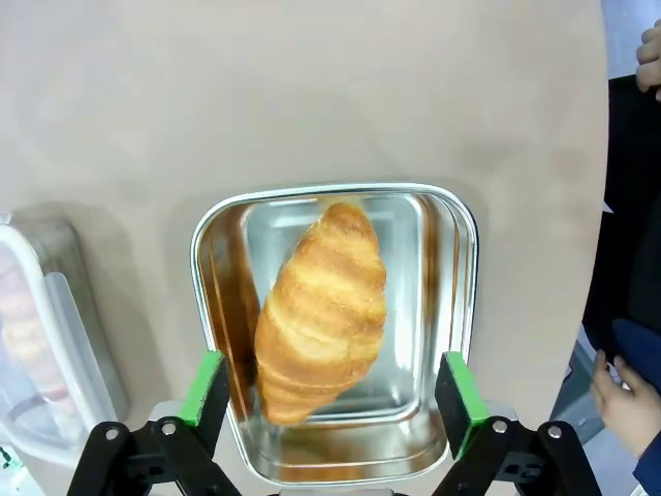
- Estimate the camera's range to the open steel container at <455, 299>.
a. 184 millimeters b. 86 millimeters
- a. 184 millimeters
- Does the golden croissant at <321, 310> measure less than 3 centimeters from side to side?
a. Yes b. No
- b. No
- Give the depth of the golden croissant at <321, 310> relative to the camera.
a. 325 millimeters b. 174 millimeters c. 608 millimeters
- b. 174 millimeters
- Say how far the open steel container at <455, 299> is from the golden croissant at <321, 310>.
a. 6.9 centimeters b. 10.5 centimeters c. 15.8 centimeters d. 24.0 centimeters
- a. 6.9 centimeters
